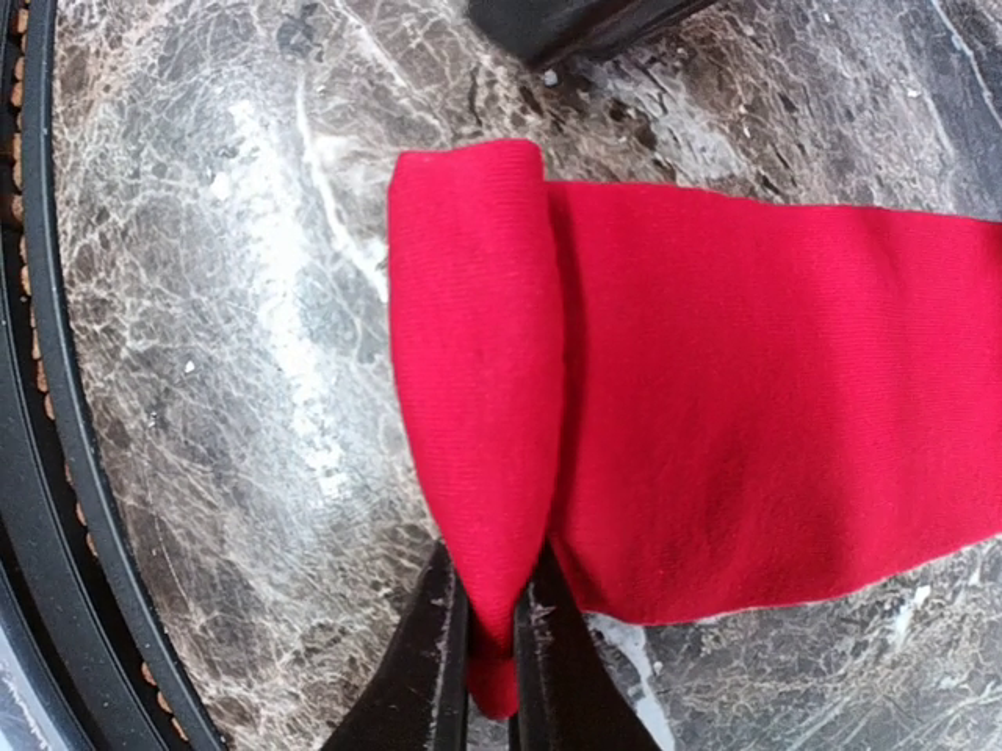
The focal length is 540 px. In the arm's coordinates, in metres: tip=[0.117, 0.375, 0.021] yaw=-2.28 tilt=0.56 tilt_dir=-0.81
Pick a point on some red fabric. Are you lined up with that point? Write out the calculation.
Red fabric: pixel (731, 398)
Going straight down, the gripper lands at: (492, 568)
Offset right in the picture ≈ 0.041 m
Offset up in the picture ≈ 0.026 m
Picture right, in the arm's axes = (cos(yaw), sin(yaw)) = (cos(-2.28), sin(-2.28)) = (-0.651, -0.759)
Picture up, in the arm's axes = (-sin(yaw), cos(yaw)) = (0.759, -0.651)
Move = offset right · picture right + offset up · picture up = 0.041 · (-0.651, -0.759) + 0.026 · (0.759, -0.651) = (-0.007, -0.048) m
Goal = tip + move = (0.117, 0.375) + (-0.007, -0.048) = (0.110, 0.327) m
Distance to move = √((-0.007)² + (-0.048)²) = 0.049 m
Lined up (within 0.02 m)? 0.049 ≥ 0.02, so no
